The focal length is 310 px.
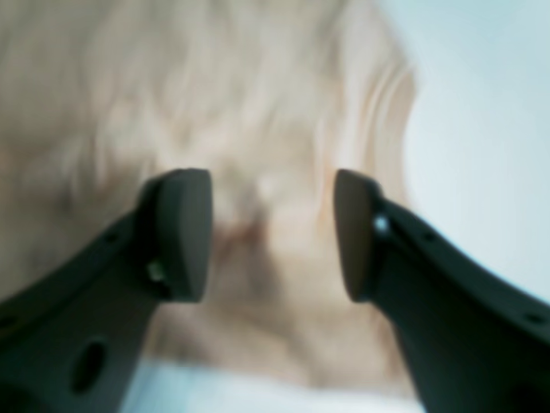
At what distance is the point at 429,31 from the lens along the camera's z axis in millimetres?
257

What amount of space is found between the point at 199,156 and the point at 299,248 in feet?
0.325

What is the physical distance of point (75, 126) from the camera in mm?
240

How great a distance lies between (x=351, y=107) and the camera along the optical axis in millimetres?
239

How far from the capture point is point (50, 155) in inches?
9.12

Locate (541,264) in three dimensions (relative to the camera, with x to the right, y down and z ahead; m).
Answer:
(0.175, 0.038, 0.207)

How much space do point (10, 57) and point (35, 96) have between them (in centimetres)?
5.0

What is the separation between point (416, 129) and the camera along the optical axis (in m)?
0.231

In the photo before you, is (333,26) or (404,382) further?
(333,26)

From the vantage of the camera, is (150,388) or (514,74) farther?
(514,74)

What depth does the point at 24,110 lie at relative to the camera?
9.52 inches

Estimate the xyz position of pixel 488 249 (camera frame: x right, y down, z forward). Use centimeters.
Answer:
(14.0, 2.9, 20.8)

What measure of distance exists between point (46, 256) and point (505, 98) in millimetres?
352

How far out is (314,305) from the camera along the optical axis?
0.194 m

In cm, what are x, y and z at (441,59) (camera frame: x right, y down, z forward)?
(13.2, -11.6, 25.0)

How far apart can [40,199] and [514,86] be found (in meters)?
0.365

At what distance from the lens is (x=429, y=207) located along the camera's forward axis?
213 millimetres

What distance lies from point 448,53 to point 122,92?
0.263m

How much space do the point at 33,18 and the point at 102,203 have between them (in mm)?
196

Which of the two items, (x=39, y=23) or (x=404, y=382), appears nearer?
(x=404, y=382)

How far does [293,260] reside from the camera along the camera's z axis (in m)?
0.202
